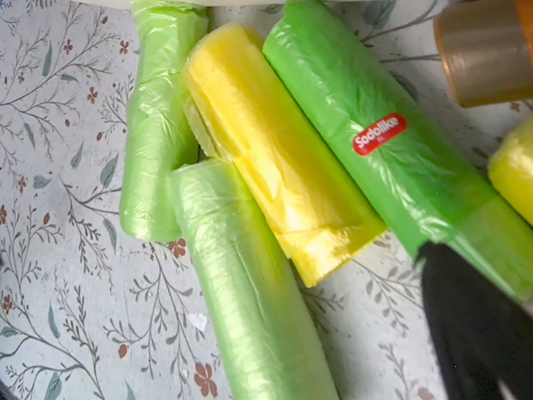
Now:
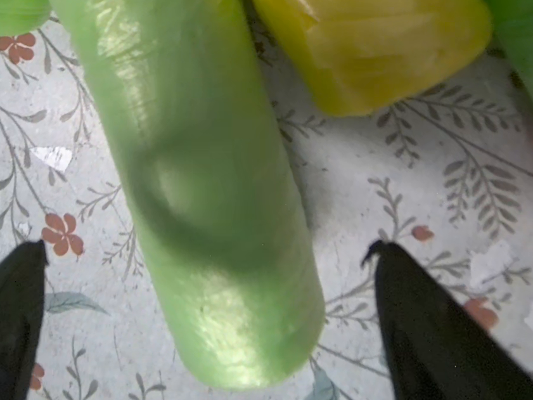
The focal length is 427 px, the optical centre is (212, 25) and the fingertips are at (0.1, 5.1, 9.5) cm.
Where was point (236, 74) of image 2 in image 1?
[263, 261]
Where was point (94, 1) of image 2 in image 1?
[191, 224]
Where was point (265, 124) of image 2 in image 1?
[287, 291]
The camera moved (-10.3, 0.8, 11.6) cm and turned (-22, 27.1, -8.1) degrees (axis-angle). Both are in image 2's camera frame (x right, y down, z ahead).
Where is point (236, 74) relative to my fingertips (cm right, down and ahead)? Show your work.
Same point in image 1: (263, 261)
Lens distortion: small
Corrected for the turn = (263, 261) rotated by (22, -27.1, 8.1) degrees = (37, 74)
Disparity in x = 37 − 236 = -199 px
Pixels from centre = 37 − 212 = -175 px
Depth = (focal length × move right − pixels from centre × move ahead) ÷ disparity = (427 × (-10.3) − (-175) × 11.6) ÷ (-199) = (-4398.1 − (-2030)) ÷ (-199) = -2368.1 ÷ (-199) = 11.9 cm
Right of the camera = (x − centre x) × depth ÷ focal length = (236 − 212) × 11.9 ÷ 427 = 0.7 cm
Down from the camera = (y − centre y) × depth ÷ focal length = (74 − 25) × 11.9 ÷ 427 = 1.4 cm
Offset = (right, down, depth) − fingertips = (0.7, 1.4, 11.9) − (0.1, 5.1, 9.5) = (0.6, -3.7, 2.4) cm
Between the fingers? no
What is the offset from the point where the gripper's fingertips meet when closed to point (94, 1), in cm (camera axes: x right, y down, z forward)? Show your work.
Same point in image 1: (191, 224)
Lens distortion: small
Corrected for the turn = (191, 224) rotated by (22, -27.1, 8.1) degrees = (-41, 40)
Disparity in x = -41 − 94 = -135 px
Pixels from centre = -41 − 212 = -253 px
Depth = (focal length × move right − pixels from centre × move ahead) ÷ disparity = (427 × (-10.3) − (-253) × 11.6) ÷ (-135) = (-4398.1 − (-2934.8)) ÷ (-135) = -1463.3 ÷ (-135) = 10.8 cm
Right of the camera = (x − centre x) × depth ÷ focal length = (94 − 212) × 10.8 ÷ 427 = -3.0 cm
Down from the camera = (y − centre y) × depth ÷ focal length = (1 − 25) × 10.8 ÷ 427 = -0.6 cm
Offset = (right, down, depth) − fingertips = (-3.0, -0.6, 10.8) − (0.1, 5.1, 9.5) = (-3.1, -5.7, 1.3) cm
Between the fingers? no
